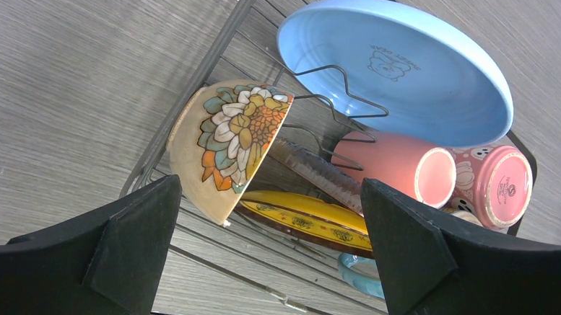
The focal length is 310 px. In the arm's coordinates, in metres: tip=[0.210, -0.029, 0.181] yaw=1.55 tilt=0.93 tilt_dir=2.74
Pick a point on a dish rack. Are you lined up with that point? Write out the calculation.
Dish rack: at (314, 260)
Where the gripper would land if lowered vertically: (237, 171)
Offset right in the picture: about 0.146 m
Offset up in the picture: about -0.130 m
Picture right, in the arm's axes = (cos(yaw), sin(yaw)) = (cos(1.55), sin(1.55)) = (0.021, 1.000)
Picture up, in the arm's axes = (-sin(yaw), cos(yaw)) = (-1.000, 0.021)
Move = offset right * picture right + offset up * picture up = 0.146 * (0.021, 1.000) + (-0.130) * (-1.000, 0.021) = (0.133, 0.143) m
New position = tip + move = (0.210, -0.029) + (0.133, 0.143) = (0.343, 0.114) m
Distance to move = sqrt(0.133^2 + 0.143^2) = 0.195 m
Lined up (within 0.02 m)? 0.195 >= 0.02, so no
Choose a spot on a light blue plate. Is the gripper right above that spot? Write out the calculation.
Light blue plate: at (420, 70)
Where the gripper would land if lowered vertically: (237, 171)
Offset right in the picture: about 0.161 m
Offset up in the picture: about 0.075 m
Picture right, in the arm's axes = (cos(yaw), sin(yaw)) = (cos(1.55), sin(1.55)) = (0.021, 1.000)
Picture up, in the arm's axes = (-sin(yaw), cos(yaw)) = (-1.000, 0.021)
Move = offset right * picture right + offset up * picture up = 0.161 * (0.021, 1.000) + 0.075 * (-1.000, 0.021) = (-0.072, 0.163) m
New position = tip + move = (0.210, -0.029) + (-0.072, 0.163) = (0.138, 0.134) m
Distance to move = sqrt((-0.072)^2 + 0.163^2) = 0.178 m
Lined up (within 0.02 m)? 0.178 >= 0.02, so no
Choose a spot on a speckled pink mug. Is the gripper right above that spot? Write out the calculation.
Speckled pink mug: at (492, 190)
Where the gripper would land if lowered vertically: (237, 171)
Offset right in the picture: about 0.256 m
Offset up in the picture: about -0.032 m
Picture right, in the arm's axes = (cos(yaw), sin(yaw)) = (cos(1.55), sin(1.55)) = (0.021, 1.000)
Picture up, in the arm's axes = (-sin(yaw), cos(yaw)) = (-1.000, 0.021)
Move = offset right * picture right + offset up * picture up = 0.256 * (0.021, 1.000) + (-0.032) * (-1.000, 0.021) = (0.037, 0.255) m
New position = tip + move = (0.210, -0.029) + (0.037, 0.255) = (0.247, 0.226) m
Distance to move = sqrt(0.037^2 + 0.255^2) = 0.258 m
Lined up (within 0.02 m)? 0.258 >= 0.02, so no
